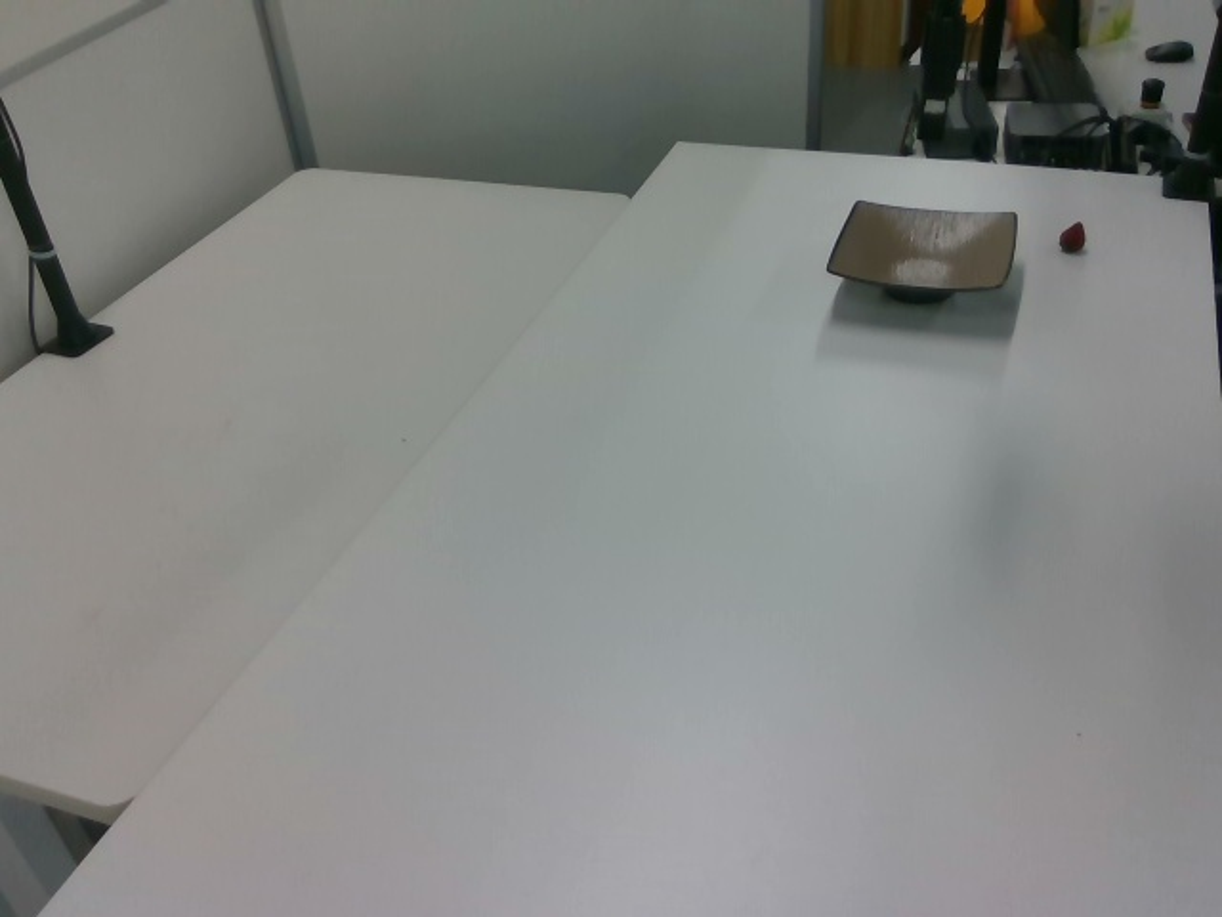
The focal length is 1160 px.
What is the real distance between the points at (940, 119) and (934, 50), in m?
0.063
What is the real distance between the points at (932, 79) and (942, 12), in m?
0.111
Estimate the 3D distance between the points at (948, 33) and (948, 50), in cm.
1.6
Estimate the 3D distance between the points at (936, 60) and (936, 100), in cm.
3.9
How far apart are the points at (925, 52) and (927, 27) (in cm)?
2.3
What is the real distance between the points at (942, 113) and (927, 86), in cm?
4.1
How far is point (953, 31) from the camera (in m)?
0.952
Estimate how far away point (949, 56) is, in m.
0.960
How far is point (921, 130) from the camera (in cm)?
101.8
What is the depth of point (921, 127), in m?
1.016
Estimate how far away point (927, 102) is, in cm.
100.4
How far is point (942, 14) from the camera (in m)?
0.975
